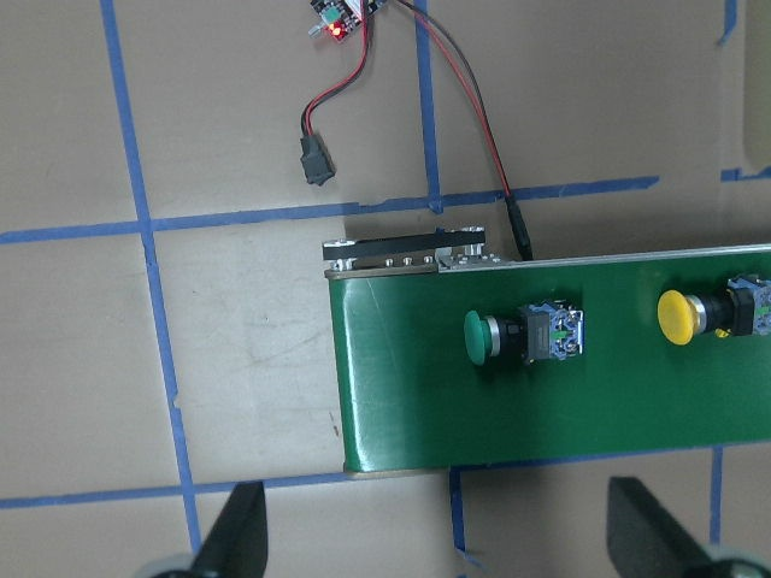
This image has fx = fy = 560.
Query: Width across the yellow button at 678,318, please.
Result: 2.9cm
